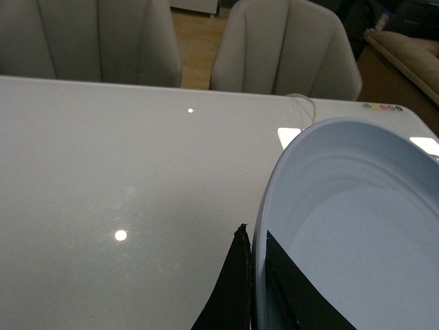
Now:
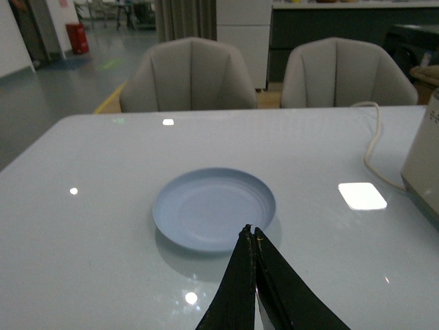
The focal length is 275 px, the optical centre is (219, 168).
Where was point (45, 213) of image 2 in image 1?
out of view
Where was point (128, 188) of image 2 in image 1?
out of view
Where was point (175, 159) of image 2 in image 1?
[47, 176]
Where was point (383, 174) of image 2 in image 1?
hidden
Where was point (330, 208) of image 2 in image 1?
hidden
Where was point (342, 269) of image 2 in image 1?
out of view
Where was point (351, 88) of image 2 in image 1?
[296, 63]
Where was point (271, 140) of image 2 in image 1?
[183, 146]
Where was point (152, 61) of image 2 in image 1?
out of view
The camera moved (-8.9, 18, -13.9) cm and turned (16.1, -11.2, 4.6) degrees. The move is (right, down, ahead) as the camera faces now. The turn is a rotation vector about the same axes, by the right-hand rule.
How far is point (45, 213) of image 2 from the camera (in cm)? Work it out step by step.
Match in image 1: out of view, so can't triangulate
Depth ≈ 46.8 cm
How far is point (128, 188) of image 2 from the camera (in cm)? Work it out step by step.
Match in image 1: out of view, so can't triangulate
Depth ≈ 51.7 cm
